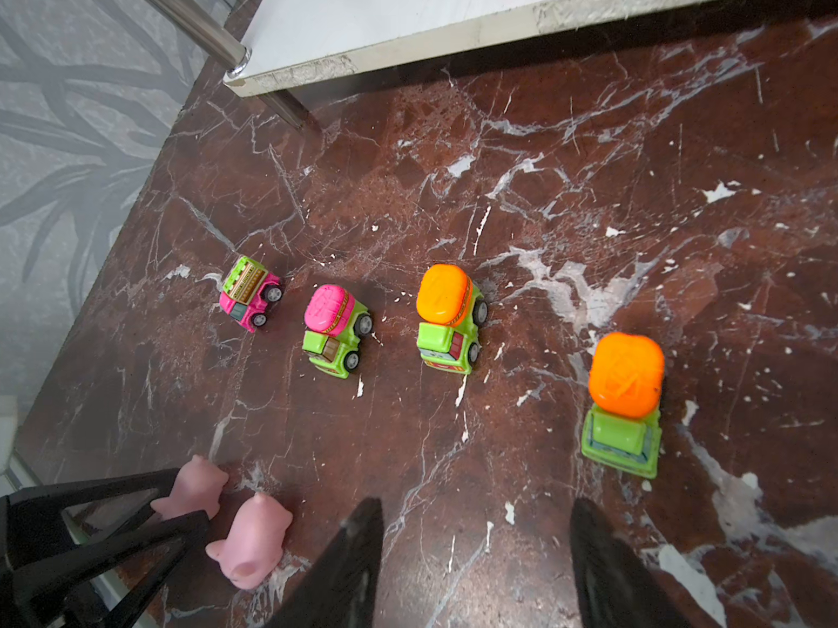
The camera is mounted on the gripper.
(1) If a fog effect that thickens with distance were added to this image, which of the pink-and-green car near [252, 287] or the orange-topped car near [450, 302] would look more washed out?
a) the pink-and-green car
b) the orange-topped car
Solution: a
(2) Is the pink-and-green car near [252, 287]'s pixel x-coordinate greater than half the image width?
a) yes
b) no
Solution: b
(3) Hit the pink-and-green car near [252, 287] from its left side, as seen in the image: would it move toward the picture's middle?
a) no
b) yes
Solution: b
